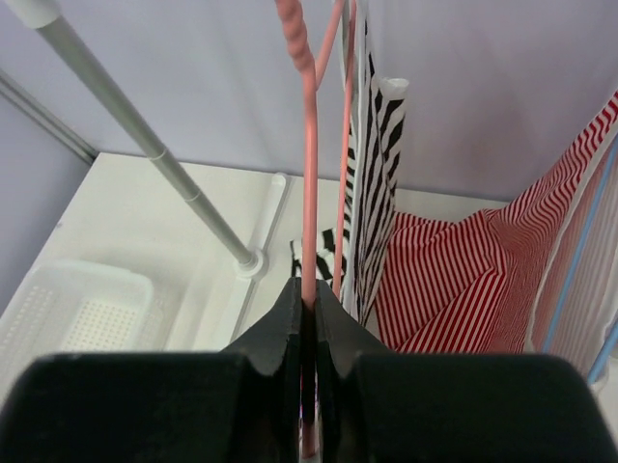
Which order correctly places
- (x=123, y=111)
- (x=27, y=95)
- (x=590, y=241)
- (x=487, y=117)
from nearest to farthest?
(x=590, y=241) < (x=123, y=111) < (x=487, y=117) < (x=27, y=95)

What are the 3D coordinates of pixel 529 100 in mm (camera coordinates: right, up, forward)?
(255, 159, 441)

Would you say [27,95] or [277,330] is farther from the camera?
[27,95]

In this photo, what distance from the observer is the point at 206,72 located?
1.796 ft

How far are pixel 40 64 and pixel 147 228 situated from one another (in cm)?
33.4

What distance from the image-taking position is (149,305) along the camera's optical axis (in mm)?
572

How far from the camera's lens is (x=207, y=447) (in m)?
0.031

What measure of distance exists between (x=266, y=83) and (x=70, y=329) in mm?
570

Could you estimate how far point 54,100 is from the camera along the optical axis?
744 mm

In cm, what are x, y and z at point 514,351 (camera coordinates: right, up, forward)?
(20.9, -12.0, 38.9)

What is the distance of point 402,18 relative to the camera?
1.285ft

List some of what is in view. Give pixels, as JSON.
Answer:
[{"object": "pale blue hanger", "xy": [577, 255]}]

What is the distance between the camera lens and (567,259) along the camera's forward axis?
1.022ft

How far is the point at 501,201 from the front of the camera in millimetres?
633

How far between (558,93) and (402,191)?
0.966ft

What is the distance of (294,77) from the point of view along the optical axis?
51.0 centimetres

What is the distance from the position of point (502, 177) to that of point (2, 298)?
997mm

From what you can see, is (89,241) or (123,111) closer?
(123,111)
